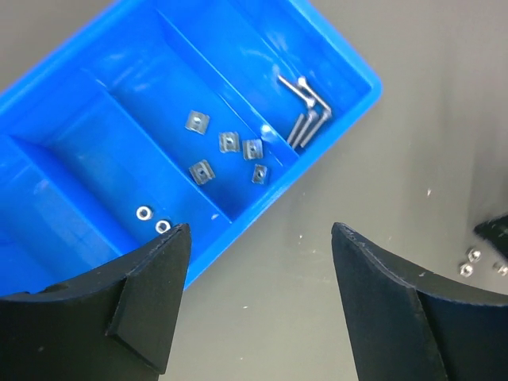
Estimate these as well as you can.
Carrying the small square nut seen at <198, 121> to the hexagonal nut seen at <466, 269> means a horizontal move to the right in the frame.
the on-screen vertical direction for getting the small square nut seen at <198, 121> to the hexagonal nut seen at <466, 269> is down
